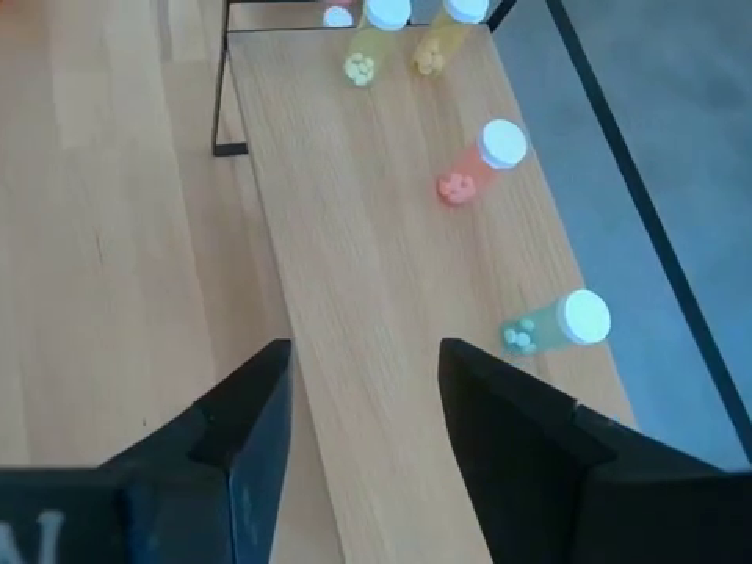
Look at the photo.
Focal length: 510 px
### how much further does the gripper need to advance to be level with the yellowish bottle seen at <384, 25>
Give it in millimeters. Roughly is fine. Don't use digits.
Two hundred eighteen millimetres.

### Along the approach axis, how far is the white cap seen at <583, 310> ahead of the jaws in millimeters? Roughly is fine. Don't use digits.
One hundred thirty-four millimetres.

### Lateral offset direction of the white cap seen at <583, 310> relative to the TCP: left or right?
Right.

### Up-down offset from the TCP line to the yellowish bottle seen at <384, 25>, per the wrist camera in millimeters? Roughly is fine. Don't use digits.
Up ninety-one millimetres.

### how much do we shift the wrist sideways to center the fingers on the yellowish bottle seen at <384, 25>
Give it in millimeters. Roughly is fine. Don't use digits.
Right thirty millimetres.

